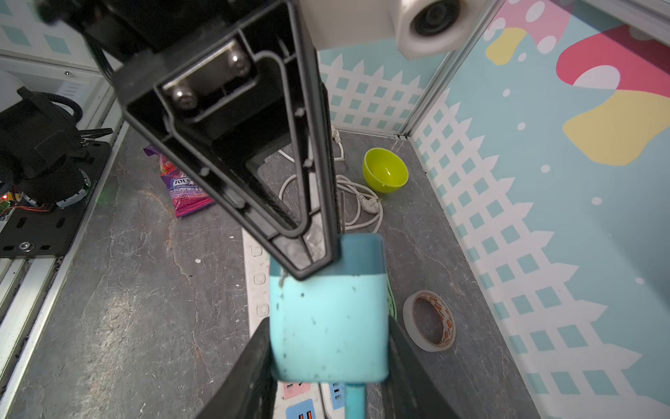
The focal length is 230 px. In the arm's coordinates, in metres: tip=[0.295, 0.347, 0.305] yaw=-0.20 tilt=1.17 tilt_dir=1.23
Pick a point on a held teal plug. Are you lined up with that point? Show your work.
Held teal plug: pixel (328, 318)
Where the gripper would land if lowered straight down: (331, 336)
Gap right in the image ≈ -0.007 m
Gap up in the image ≈ 0.002 m
Image right, in the arm's axes = (cos(yaw), sin(yaw)) = (cos(-0.20), sin(-0.20)) = (0.980, -0.199)
Image up, in the arm's axes = (-sin(yaw), cos(yaw)) = (0.199, 0.980)
Move = gap right × image right + gap up × image up = -0.007 × (0.980, -0.199) + 0.002 × (0.199, 0.980) = (-0.006, 0.003) m
New position = tip + move = (0.295, 0.347) + (-0.006, 0.003) = (0.289, 0.350) m
Length of the move = √((-0.006)² + 0.003²) = 0.007 m
Lined up (within 0.02 m)? 0.007 < 0.02, so yes
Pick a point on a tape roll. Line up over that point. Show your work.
Tape roll: pixel (430, 322)
Where the gripper would land if lowered straight down: (331, 336)
Gap right in the image ≈ 0.288 m
Gap up in the image ≈ 0.095 m
Image right, in the arm's axes = (cos(yaw), sin(yaw)) = (cos(-0.20), sin(-0.20)) = (0.980, -0.199)
Image up, in the arm's axes = (-sin(yaw), cos(yaw)) = (0.199, 0.980)
Move = gap right × image right + gap up × image up = 0.288 × (0.980, -0.199) + 0.095 × (0.199, 0.980) = (0.301, 0.036) m
New position = tip + move = (0.295, 0.347) + (0.301, 0.036) = (0.596, 0.383) m
Length of the move = √(0.301² + 0.036²) = 0.303 m
Already lined up (within 0.02 m)? 0.303 ≥ 0.02, so no
